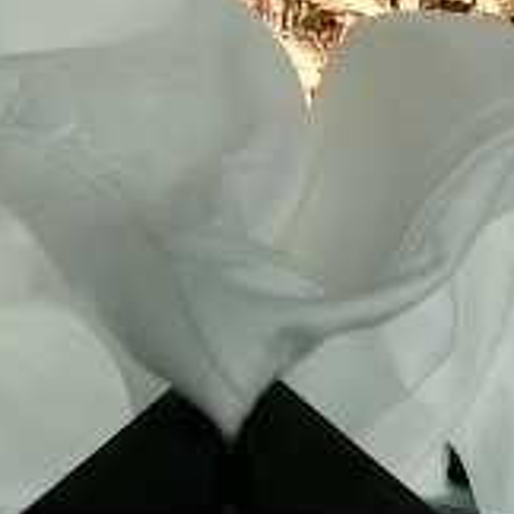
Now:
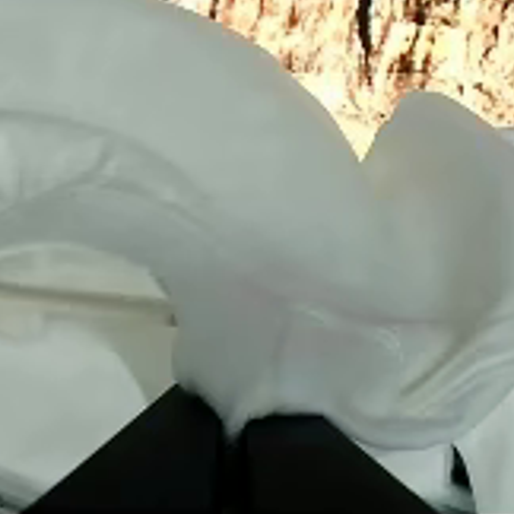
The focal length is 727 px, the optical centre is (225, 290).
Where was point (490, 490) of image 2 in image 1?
[486, 487]
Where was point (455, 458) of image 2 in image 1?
[452, 457]
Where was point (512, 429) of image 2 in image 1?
[508, 423]
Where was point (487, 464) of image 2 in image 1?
[483, 461]
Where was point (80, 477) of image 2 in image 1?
on the gripper
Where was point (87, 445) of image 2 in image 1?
[48, 466]
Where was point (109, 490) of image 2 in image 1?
on the gripper
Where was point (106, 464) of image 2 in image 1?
on the gripper
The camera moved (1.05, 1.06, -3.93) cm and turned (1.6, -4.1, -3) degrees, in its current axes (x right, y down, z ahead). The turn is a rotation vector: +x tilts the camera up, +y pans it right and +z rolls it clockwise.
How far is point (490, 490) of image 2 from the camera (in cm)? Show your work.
Same point in image 1: (486, 487)
Lens distortion: small
With the camera's turn undone = (486, 487) rotated by (-1.6, 4.1, 3) degrees = (537, 530)
Parallax in x = 537 - 490 = 47 px
Pixels from centre = 537 - 225 = 312 px
Depth = (focal length × move right - pixels from centre × move ahead) / parallax = (727 × 1.05 - 312 × (-3.93)) / 47 = (763.35 - (-1226.16)) / 47 = 1989.51 / 47 = 42.3 cm
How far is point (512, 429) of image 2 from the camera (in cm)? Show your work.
Same point in image 1: (508, 423)
Lens distortion: small
With the camera's turn undone = (508, 423) rotated by (-1.6, 4.1, 3) degrees = (563, 465)
Parallax in x = 563 - 512 = 51 px
Pixels from centre = 563 - 225 = 338 px
Depth = (focal length × move right - pixels from centre × move ahead) / parallax = (727 × 1.05 - 338 × (-3.93)) / 51 = (763.35 - (-1328.34)) / 51 = 2091.69 / 51 = 41.0 cm
